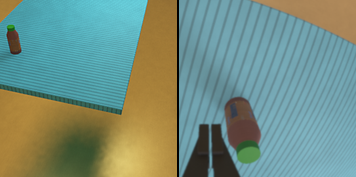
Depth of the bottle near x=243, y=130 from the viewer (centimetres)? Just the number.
24.4
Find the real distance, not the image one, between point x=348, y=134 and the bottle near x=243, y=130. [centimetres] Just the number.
33.0
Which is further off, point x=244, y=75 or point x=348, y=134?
point x=348, y=134
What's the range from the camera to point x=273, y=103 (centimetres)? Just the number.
34.8
